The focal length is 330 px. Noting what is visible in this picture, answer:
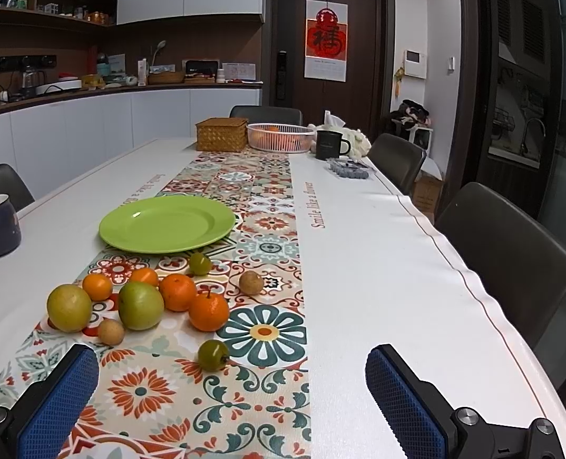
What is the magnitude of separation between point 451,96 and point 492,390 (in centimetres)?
208.4

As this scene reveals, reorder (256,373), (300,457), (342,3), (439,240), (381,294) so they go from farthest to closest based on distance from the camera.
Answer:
(342,3), (439,240), (381,294), (256,373), (300,457)

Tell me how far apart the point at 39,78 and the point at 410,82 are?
2.529 metres

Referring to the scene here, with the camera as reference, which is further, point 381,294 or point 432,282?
point 432,282

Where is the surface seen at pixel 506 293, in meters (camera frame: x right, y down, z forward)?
(0.363, 0.092, 0.422)

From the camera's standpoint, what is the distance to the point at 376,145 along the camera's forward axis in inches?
45.61

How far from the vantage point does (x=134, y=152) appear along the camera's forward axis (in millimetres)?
1047

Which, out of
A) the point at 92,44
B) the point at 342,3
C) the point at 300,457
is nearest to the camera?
the point at 300,457

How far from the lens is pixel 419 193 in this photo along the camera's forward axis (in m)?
2.142

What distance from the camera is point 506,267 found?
17.60 inches

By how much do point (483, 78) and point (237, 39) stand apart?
1.709 metres

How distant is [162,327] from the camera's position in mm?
304

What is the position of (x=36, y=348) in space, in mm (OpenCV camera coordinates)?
(-244, 119, 240)

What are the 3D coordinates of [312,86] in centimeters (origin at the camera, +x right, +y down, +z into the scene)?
(26.3, -114.0, 242.3)

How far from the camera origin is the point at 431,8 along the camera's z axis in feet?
6.199

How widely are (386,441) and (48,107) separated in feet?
5.378

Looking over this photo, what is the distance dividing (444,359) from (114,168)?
934 millimetres

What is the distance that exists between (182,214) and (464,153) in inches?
74.91

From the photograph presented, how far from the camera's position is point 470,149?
1798mm

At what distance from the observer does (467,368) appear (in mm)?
288

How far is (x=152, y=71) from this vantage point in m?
2.093

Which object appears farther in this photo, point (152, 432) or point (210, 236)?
point (210, 236)

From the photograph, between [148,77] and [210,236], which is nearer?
[210,236]
